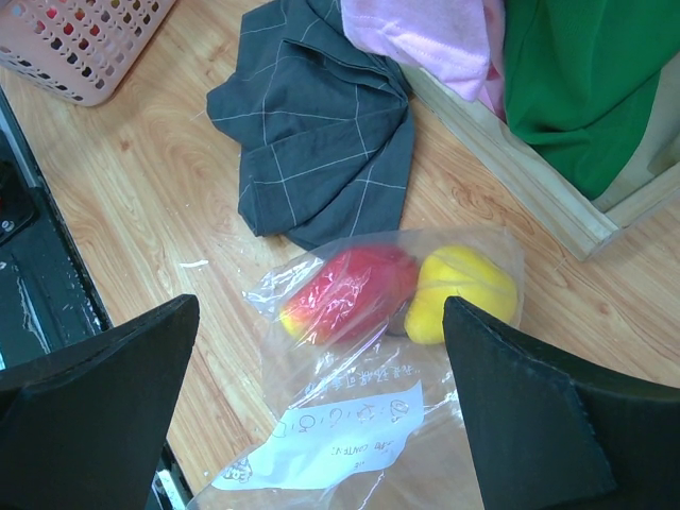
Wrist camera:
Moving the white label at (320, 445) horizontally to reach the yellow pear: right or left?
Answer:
right
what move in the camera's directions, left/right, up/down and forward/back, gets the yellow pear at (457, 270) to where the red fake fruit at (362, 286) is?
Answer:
left by 7 cm, down by 1 cm, forward by 1 cm
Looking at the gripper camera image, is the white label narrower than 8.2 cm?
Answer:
yes
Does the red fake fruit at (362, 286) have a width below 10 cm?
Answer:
yes
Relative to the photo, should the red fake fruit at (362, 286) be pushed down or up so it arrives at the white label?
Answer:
down
